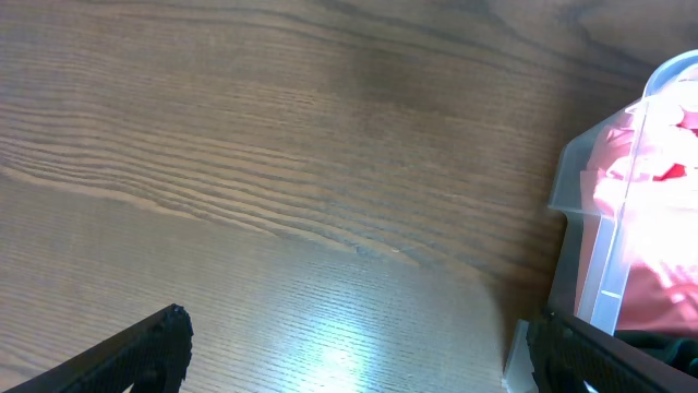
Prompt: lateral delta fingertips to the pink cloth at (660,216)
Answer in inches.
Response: Estimate: 7.5 inches to the right.

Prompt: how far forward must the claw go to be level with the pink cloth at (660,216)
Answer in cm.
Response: Approximately 11.7 centimeters.

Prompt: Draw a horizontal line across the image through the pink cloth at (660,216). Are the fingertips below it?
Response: Yes.

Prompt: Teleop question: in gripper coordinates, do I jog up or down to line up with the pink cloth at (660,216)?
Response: It's down in the gripper's frame.

